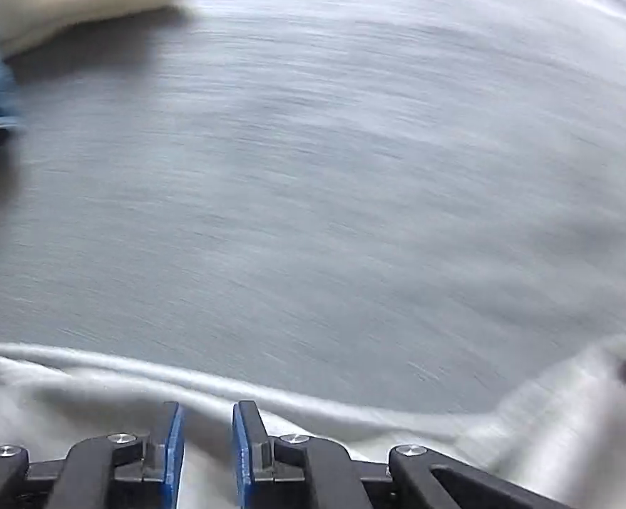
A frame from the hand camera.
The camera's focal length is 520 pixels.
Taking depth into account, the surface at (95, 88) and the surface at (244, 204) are 0.18 m apart.
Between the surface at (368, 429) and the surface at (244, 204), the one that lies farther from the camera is the surface at (244, 204).
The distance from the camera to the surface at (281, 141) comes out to 0.39 m.
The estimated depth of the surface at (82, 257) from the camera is 0.32 m.
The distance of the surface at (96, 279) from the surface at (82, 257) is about 0.02 m.
